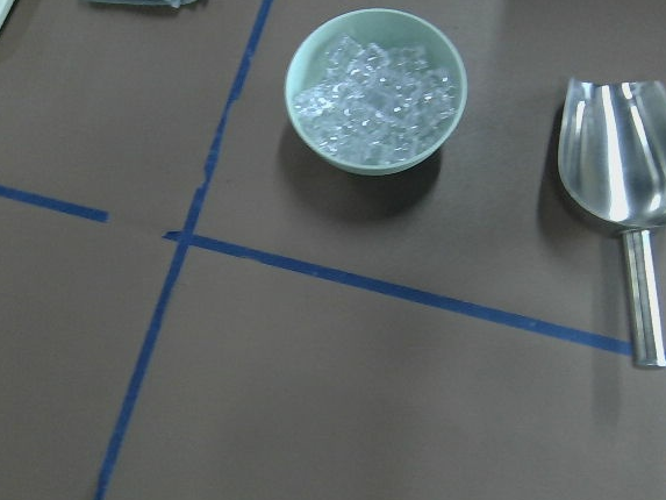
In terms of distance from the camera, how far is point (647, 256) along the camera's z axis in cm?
36.5

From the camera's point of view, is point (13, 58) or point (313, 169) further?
point (13, 58)

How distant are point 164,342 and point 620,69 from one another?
17.27 inches

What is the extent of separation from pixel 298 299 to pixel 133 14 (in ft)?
1.04

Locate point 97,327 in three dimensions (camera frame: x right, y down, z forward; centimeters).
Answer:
(-19.1, 6.3, 43.3)

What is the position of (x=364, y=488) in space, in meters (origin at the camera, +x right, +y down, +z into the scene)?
(0.023, 0.173, 0.388)

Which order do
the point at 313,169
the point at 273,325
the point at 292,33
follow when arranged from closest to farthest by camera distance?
1. the point at 273,325
2. the point at 313,169
3. the point at 292,33

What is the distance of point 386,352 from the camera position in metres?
0.41

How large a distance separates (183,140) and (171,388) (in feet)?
0.69

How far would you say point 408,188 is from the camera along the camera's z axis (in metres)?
0.44

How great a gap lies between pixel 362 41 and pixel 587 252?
24.4 centimetres

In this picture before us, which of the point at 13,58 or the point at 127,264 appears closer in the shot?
the point at 127,264

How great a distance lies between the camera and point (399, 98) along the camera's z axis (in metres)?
0.42

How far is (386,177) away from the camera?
0.45m

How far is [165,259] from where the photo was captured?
17.43 inches

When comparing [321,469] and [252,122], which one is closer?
[321,469]

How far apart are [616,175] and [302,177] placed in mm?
242

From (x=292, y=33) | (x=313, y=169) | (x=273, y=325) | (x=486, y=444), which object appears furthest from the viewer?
(x=292, y=33)

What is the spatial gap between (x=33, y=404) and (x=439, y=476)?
31.9cm

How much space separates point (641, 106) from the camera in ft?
1.36

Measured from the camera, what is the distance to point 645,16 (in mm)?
465

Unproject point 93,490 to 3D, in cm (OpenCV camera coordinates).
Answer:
(-18.1, 18.1, 40.2)

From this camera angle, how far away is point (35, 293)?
445 millimetres
